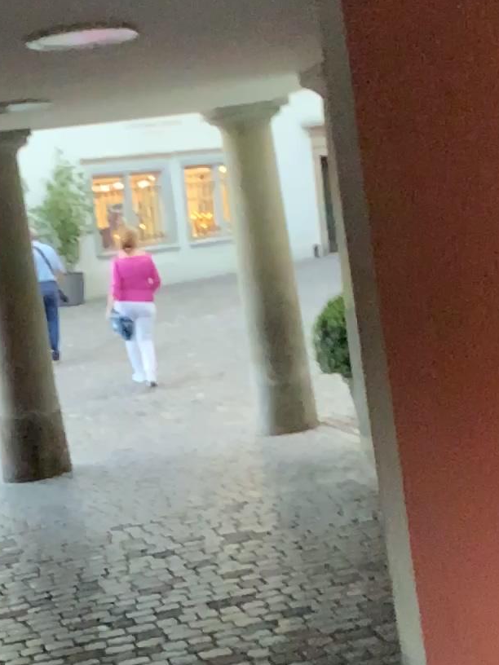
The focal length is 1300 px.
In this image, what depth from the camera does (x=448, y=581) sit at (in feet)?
7.76

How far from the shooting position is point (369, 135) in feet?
8.00

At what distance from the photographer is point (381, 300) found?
2556 millimetres

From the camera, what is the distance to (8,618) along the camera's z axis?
4902mm

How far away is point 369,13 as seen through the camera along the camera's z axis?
7.54ft

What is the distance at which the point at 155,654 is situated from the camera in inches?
169
